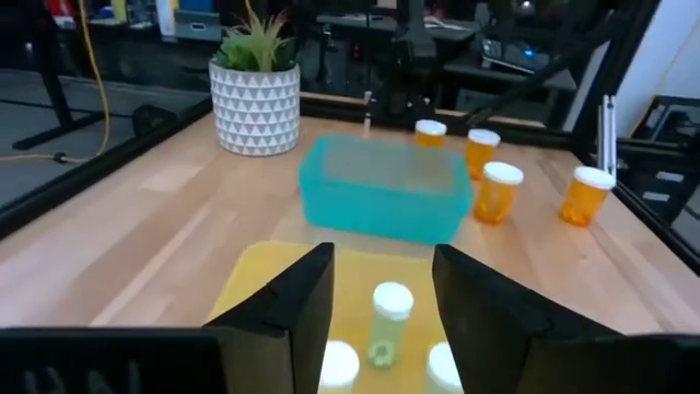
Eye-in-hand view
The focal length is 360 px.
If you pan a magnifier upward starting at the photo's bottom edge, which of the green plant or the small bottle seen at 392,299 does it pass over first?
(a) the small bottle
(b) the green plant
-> (a)
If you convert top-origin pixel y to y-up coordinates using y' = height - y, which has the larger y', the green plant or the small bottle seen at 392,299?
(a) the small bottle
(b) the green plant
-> (b)
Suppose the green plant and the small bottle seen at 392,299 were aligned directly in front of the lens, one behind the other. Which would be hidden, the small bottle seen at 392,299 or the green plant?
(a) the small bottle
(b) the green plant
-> (b)
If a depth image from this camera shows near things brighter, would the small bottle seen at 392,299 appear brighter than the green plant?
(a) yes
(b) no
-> (a)
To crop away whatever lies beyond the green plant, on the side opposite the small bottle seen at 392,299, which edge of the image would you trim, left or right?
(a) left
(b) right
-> (a)
